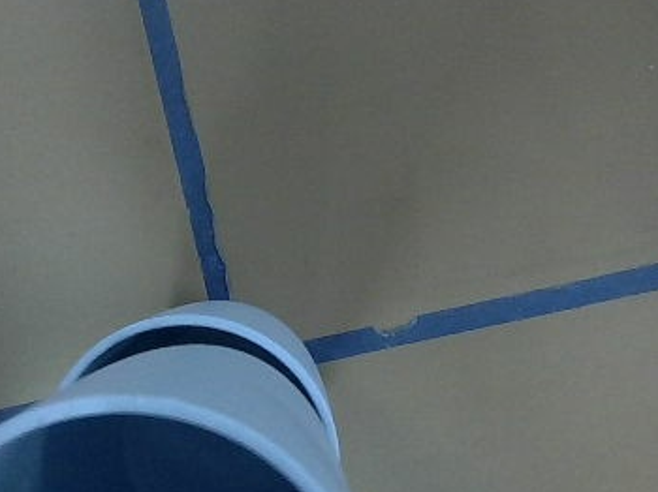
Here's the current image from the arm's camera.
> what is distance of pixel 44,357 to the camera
Approx. 333mm.
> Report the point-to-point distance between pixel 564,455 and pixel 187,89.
Approx. 199mm.
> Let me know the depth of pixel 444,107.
Approx. 325mm.
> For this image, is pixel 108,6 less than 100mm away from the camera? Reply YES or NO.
NO.
